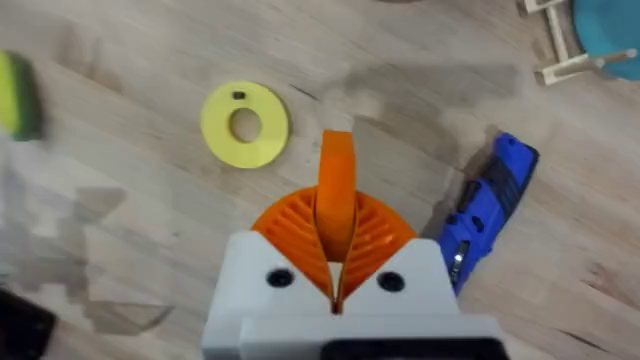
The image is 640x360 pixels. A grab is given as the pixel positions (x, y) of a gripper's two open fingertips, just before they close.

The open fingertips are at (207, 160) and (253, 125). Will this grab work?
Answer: Yes

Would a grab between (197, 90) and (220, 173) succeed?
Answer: No

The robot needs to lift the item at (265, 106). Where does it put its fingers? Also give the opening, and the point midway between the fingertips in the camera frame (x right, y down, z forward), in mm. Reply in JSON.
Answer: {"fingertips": [[232, 72], [247, 122]], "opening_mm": 52, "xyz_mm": [-87, -79, 377]}

